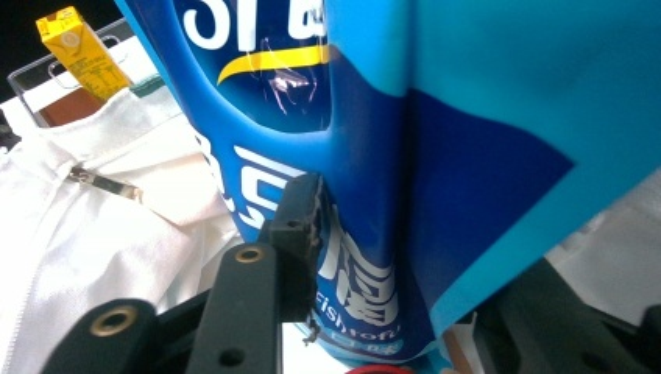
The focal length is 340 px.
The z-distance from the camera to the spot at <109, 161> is 20 cm.
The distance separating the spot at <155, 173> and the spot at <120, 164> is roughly 2 cm.
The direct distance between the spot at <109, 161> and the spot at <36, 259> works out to 6 cm.
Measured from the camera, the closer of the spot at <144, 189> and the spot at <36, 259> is the spot at <36, 259>.
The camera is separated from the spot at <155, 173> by 21 cm.
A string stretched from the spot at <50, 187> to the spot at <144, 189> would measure 5 cm.
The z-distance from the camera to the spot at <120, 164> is 21 cm.
